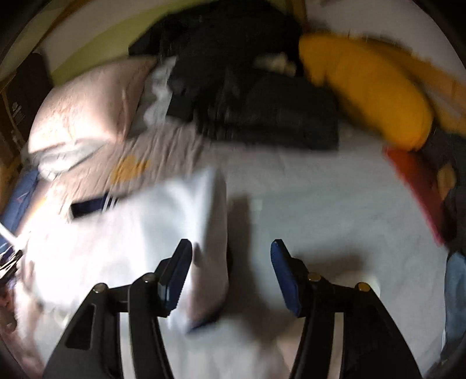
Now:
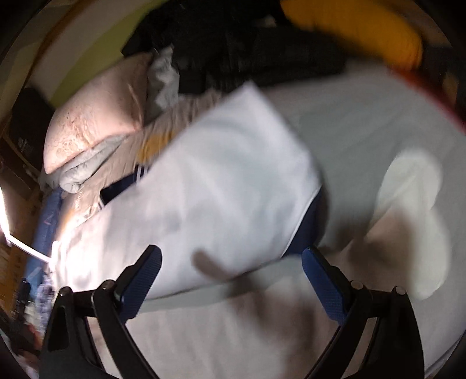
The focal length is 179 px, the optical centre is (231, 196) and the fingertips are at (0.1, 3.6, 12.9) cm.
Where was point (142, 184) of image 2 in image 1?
[104, 222]
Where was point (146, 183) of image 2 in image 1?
[107, 221]
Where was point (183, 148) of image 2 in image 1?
[137, 209]
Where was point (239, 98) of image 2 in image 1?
[197, 180]
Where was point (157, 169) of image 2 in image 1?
[117, 215]
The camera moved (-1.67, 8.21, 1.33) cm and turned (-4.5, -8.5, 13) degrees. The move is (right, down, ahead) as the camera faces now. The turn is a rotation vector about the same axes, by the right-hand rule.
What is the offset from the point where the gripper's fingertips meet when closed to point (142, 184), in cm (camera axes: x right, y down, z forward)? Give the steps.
In image 1: (104, 222)
Lens distortion: too large to triangulate
Depth by eye ≈ 25.6 cm
Right of the camera ≈ -13.8 cm
Down from the camera ≈ -2.0 cm
Offset = (right, down, depth) - fingertips = (-13.8, -2.0, 25.6) - (0.1, 3.6, 12.9) = (-13.9, -5.6, 12.7) cm
Between the fingers? no
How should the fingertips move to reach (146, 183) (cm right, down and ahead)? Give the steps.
In image 1: (107, 221)
Lens distortion: too large to triangulate
Depth by eye ≈ 24.5 cm
Right of the camera ≈ -12.6 cm
Down from the camera ≈ -2.0 cm
Offset = (right, down, depth) - fingertips = (-12.6, -2.0, 24.5) - (0.1, 3.6, 12.9) = (-12.7, -5.6, 11.6) cm
Between the fingers? no
